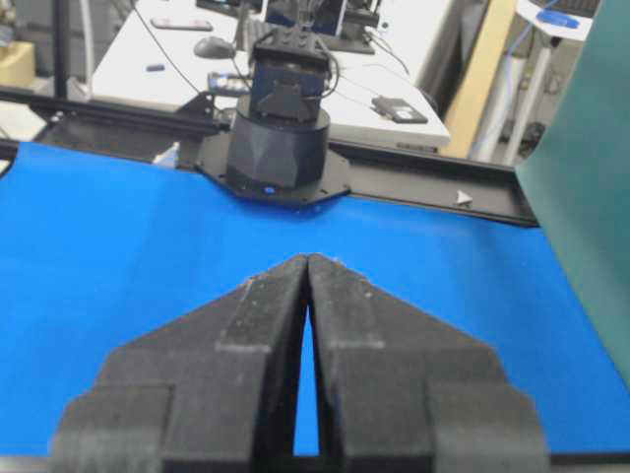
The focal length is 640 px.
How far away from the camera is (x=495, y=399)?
7.9 centimetres

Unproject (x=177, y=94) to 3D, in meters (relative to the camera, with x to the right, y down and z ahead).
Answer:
(-0.227, -0.258, 1.091)

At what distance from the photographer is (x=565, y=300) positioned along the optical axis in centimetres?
71.9

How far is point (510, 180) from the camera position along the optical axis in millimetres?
987

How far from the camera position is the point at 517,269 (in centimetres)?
75.9

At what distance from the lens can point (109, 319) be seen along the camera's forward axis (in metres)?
0.556

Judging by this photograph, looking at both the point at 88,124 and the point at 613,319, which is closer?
the point at 613,319

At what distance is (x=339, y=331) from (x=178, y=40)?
1359 millimetres

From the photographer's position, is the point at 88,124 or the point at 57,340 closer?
the point at 57,340

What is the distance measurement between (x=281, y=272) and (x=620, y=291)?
0.569 metres

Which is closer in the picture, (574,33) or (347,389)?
(347,389)

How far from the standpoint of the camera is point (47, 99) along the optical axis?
2.992ft

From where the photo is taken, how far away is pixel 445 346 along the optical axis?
0.093 m

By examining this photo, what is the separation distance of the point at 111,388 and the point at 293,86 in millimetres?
676

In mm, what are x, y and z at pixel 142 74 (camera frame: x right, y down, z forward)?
(-302, -306, 1143)

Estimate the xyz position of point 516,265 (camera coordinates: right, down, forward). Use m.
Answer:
(0.246, 0.024, 0.766)

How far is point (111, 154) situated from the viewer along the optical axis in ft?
2.745

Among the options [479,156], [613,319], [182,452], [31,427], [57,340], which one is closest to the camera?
[182,452]

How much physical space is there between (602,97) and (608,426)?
0.325 m

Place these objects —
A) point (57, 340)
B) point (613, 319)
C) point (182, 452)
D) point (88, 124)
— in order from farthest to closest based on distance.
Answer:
point (88, 124) > point (613, 319) > point (57, 340) > point (182, 452)

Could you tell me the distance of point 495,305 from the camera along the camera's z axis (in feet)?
2.245

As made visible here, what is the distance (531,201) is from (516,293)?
15.6 cm

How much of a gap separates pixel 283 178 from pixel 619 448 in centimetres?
46.0
